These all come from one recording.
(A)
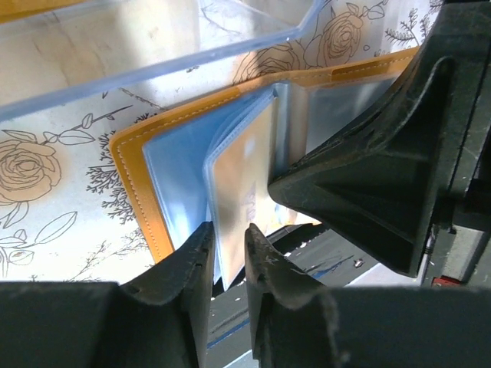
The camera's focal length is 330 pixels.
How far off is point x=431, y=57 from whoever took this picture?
Point x=431, y=57 sits about 0.08 meters away.

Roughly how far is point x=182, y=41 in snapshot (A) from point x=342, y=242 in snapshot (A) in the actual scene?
Roughly 0.22 meters.

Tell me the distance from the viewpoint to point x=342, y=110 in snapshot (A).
Somewhere near 0.16 meters.

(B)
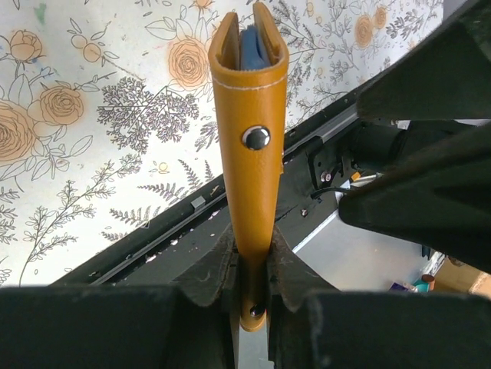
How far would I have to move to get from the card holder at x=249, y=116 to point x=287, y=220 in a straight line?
approx 0.35 meters

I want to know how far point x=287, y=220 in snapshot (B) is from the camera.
Roughly 0.41 meters from the viewpoint.

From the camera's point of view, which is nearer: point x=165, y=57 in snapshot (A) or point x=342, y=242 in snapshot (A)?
Point x=165, y=57 in snapshot (A) is the nearer one.

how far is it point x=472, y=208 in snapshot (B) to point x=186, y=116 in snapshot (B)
Approximately 0.24 meters.

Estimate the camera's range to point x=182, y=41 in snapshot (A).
0.12 meters or so.

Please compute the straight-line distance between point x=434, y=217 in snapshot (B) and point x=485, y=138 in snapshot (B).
Just about 0.03 meters.

